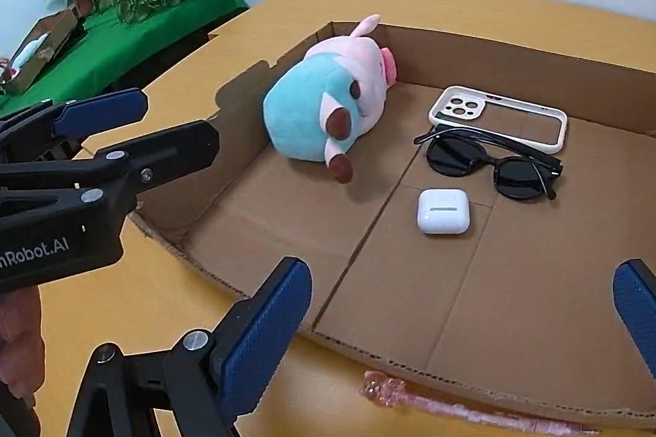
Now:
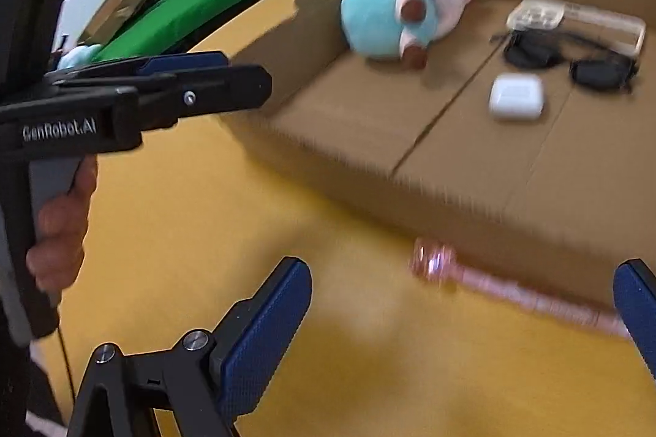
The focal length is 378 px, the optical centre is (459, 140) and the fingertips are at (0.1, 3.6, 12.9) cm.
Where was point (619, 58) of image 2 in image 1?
[542, 159]
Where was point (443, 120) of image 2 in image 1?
[372, 235]
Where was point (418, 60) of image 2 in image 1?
[344, 174]
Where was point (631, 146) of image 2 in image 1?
[555, 257]
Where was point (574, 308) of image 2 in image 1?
[514, 420]
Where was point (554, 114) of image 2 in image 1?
[481, 225]
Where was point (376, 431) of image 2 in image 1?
out of view
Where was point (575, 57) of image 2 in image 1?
[499, 158]
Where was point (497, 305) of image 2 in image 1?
[445, 421]
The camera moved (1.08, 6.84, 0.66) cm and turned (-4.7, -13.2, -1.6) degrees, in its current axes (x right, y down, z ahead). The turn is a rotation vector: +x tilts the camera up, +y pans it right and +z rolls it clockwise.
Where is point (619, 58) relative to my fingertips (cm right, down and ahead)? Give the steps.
Match in image 1: (542, 159)
Lens distortion: too large to triangulate
Estimated depth ≈ 31.6 cm
Right of the camera ≈ 14.6 cm
Down from the camera ≈ -7.5 cm
Offset = (right, down, depth) - fingertips = (14.6, -7.5, 31.6) - (0.1, 3.6, 12.9) = (14.5, -11.1, 18.7) cm
Is that point where the fingertips would close? no
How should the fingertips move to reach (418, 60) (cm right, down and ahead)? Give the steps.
Match in image 1: (344, 174)
Lens distortion: small
Without the rotation = (344, 174) rotated by (4.7, 13.2, 1.6) degrees = (434, 140)
Disparity in y = 140 - 60 = 80 px
Pixels from centre = 140 - 140 = 0 px
Depth = (focal length · move down - pixels from centre · move ahead) / disparity = (378 · 6.84 - 0 · 0.66) / 80 = (2585.52 - 0) / 80 = 2585.52 / 80 = 32.3 cm
Right of the camera ≈ -3.6 cm
Down from the camera ≈ -7.0 cm
Offset = (right, down, depth) - fingertips = (-3.6, -7.0, 32.3) - (0.1, 3.6, 12.9) = (-3.7, -10.6, 19.4) cm
Is that point where the fingertips would close? no
